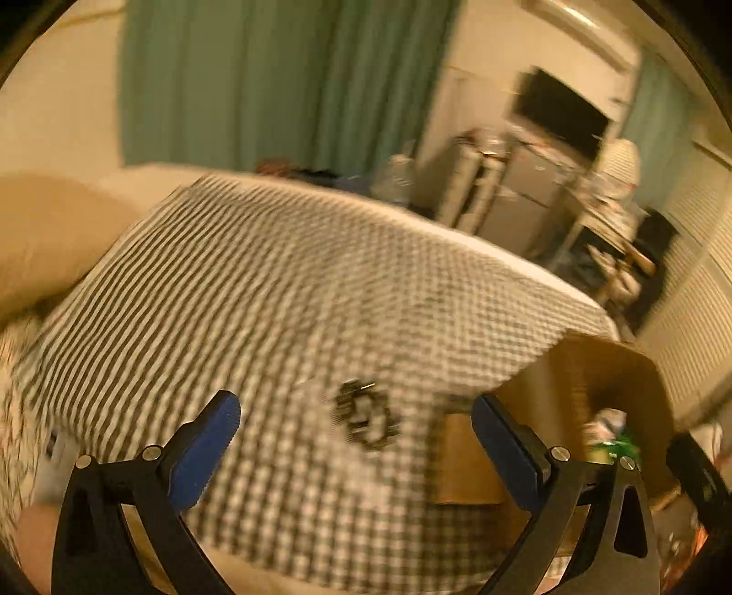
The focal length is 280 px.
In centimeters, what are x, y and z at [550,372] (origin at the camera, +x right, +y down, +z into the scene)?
(20.0, 6.0, 23.3)

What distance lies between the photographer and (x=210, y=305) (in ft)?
1.154

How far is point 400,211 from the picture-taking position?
0.567m

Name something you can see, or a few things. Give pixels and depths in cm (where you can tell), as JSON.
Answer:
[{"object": "beige cushion", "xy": [55, 238]}, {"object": "box", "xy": [595, 366]}, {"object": "checked cloth", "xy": [275, 298], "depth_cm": 38.0}]

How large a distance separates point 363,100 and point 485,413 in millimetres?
2183

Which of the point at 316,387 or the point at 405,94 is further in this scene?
the point at 405,94

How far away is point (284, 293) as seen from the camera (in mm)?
393

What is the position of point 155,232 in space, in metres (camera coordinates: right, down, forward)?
(-0.368, -0.150, 0.410)

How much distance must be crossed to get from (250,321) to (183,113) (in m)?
1.012

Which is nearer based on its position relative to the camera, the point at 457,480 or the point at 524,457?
the point at 524,457

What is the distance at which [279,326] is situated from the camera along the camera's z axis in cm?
35.5

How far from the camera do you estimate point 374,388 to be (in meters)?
0.322

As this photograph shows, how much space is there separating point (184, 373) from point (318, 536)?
232mm

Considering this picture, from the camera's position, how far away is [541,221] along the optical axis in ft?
4.963

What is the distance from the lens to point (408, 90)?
1.486 metres

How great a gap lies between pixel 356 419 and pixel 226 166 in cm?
137.2

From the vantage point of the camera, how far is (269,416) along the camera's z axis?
27.8 centimetres

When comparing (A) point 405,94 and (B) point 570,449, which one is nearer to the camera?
(B) point 570,449
